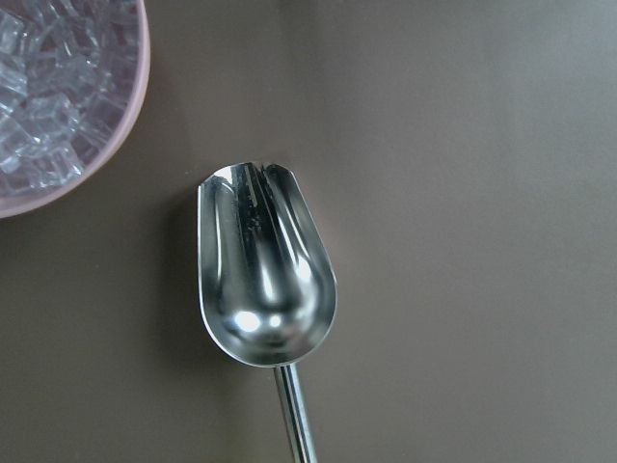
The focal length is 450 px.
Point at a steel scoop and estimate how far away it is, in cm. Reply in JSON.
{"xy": [266, 277], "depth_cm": 32.8}
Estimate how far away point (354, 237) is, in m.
0.350
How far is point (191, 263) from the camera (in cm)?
34.3
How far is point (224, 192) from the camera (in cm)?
32.4
